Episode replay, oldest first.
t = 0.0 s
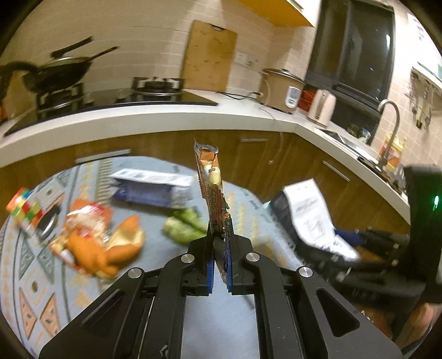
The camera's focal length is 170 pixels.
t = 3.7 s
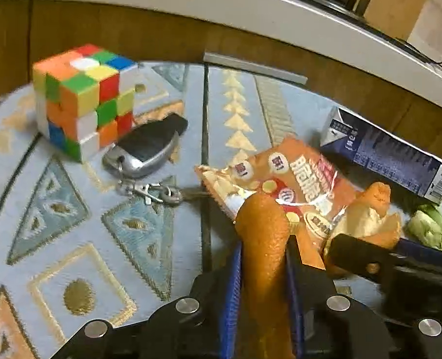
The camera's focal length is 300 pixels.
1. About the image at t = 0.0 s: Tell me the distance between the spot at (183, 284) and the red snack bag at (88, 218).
21.1 centimetres.
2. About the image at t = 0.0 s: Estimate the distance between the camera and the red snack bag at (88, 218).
18.6 centimetres.
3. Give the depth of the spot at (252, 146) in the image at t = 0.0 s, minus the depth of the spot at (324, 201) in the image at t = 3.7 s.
44.1 centimetres.
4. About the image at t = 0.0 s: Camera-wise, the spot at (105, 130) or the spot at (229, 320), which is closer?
The spot at (229, 320).
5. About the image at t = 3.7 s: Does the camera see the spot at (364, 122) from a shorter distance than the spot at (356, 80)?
Yes.
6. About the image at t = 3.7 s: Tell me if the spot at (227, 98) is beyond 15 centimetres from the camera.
Yes.
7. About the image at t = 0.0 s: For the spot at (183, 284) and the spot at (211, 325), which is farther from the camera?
The spot at (211, 325).
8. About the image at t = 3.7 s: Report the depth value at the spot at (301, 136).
28.0 centimetres.
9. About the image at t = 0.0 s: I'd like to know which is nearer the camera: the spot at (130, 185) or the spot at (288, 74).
The spot at (130, 185).
